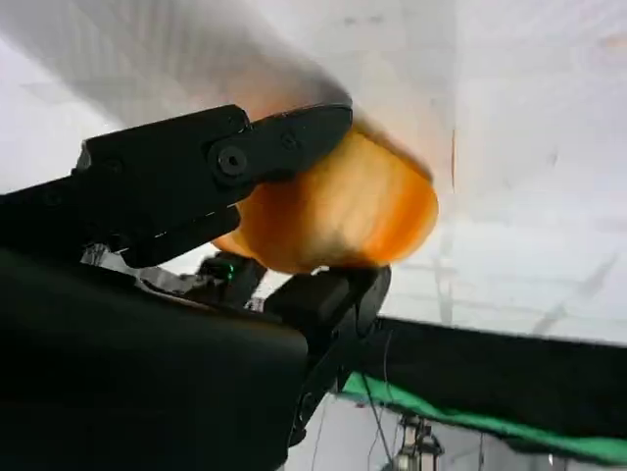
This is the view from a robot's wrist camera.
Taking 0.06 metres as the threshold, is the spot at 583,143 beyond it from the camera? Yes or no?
Yes.
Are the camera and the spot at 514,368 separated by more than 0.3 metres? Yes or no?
Yes.
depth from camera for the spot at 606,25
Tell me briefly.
The depth is 0.082 metres.
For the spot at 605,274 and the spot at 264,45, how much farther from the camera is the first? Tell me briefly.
Estimated 0.103 metres.
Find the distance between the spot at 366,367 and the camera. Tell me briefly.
Maybe 0.751 metres.
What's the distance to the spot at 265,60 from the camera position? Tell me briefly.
0.113 metres.
